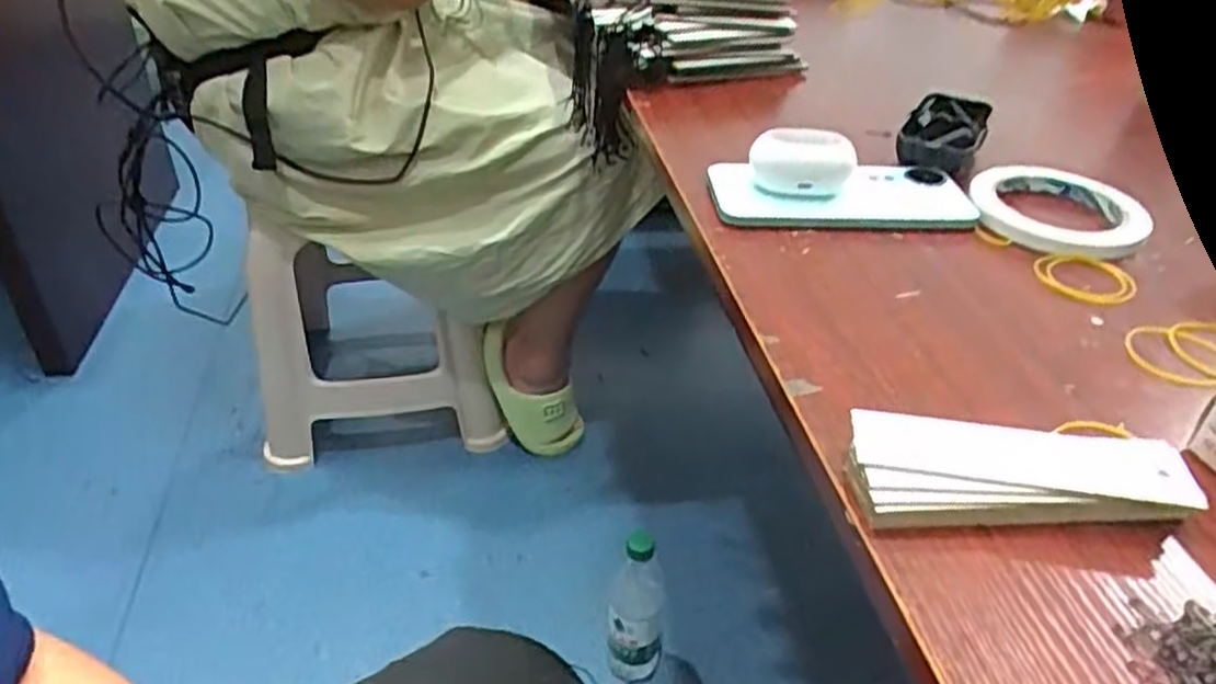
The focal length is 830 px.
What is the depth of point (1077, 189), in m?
0.521
